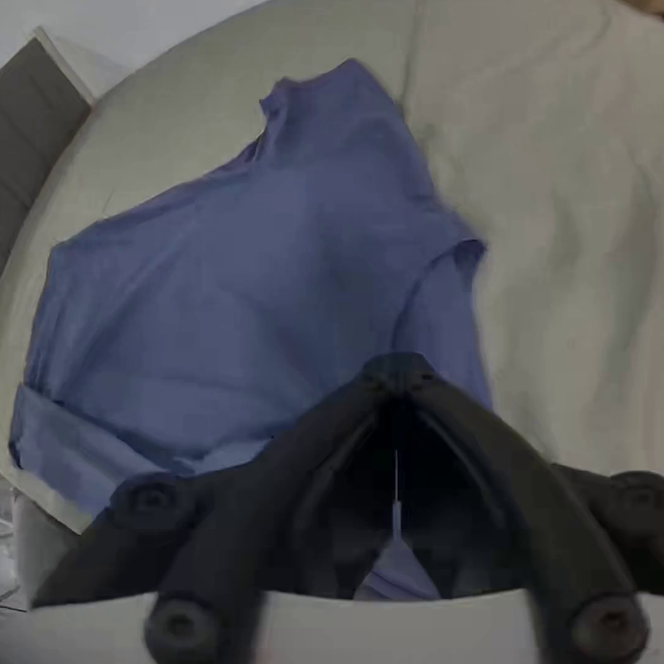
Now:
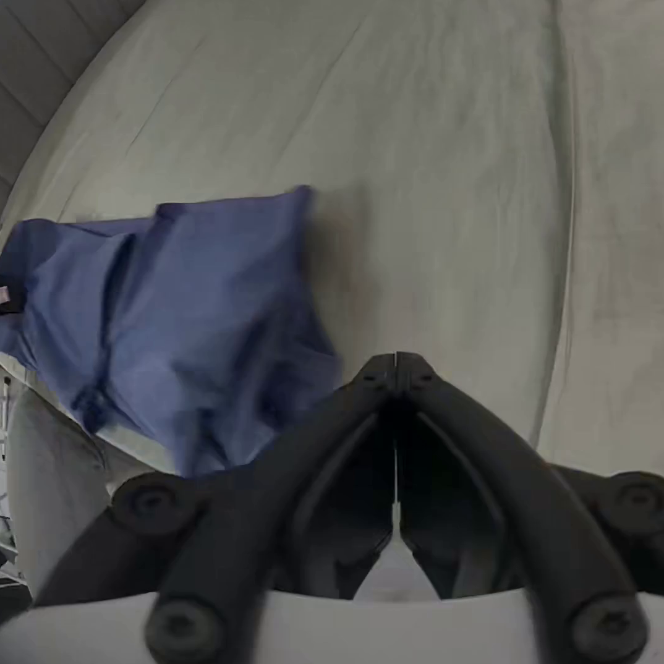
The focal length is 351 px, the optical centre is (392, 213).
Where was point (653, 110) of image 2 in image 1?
[494, 229]
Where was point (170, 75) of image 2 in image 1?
[97, 218]
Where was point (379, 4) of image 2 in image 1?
[250, 139]
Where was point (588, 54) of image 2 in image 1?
[430, 171]
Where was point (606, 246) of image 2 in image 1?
hidden
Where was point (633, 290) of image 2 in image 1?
hidden
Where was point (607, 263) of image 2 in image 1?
hidden
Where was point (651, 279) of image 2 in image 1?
hidden
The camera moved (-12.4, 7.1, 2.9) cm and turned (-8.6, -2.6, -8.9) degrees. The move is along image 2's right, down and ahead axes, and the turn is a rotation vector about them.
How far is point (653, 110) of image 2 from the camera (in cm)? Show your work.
In image 1: (494, 229)
Lens distortion: too large to triangulate
Depth by eye: about 22.9 cm
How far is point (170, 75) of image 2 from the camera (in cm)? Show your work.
In image 1: (97, 218)
Lens distortion: too large to triangulate
Depth by eye: about 42.0 cm
